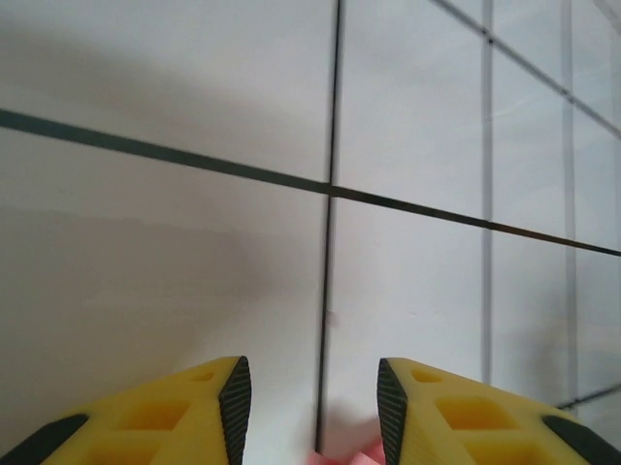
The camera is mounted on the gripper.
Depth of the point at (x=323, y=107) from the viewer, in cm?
13.1
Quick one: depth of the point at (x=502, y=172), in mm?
198
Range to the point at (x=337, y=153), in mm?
134
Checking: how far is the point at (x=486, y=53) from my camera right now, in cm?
19.6
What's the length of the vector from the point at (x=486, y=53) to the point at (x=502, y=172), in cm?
6.2
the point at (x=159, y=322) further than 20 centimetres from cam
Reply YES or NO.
NO.
